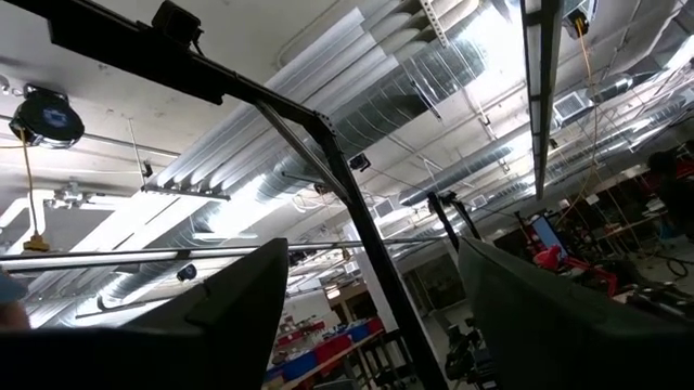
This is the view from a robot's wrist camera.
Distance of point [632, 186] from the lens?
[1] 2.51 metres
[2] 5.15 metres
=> 2
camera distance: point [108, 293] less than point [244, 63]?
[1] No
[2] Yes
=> 1
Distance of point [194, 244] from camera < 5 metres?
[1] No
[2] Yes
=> 2
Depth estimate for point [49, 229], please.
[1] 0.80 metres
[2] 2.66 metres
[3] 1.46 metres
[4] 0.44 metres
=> 2
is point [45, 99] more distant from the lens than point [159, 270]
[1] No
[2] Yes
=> 1
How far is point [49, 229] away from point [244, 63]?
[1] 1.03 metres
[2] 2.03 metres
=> 2
